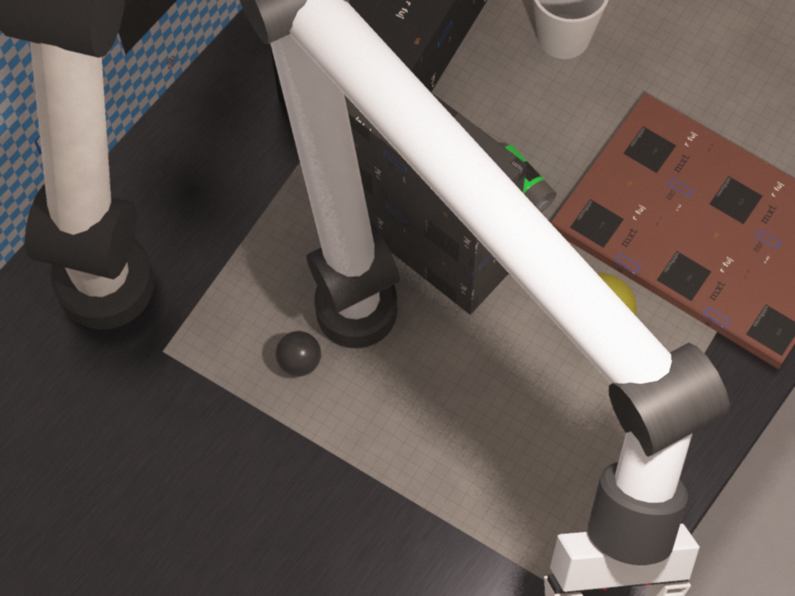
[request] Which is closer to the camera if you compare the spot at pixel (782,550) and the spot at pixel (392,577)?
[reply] The spot at pixel (392,577).
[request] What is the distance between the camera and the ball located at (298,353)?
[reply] I'd say 1.38 metres.
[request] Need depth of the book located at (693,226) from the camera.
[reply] Around 1.45 metres.
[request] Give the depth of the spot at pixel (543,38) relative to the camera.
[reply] The camera is 1.52 metres from the spot at pixel (543,38).
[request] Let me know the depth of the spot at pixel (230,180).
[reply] I'd say 1.49 metres.
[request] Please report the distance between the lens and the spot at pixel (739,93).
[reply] About 1.52 metres.
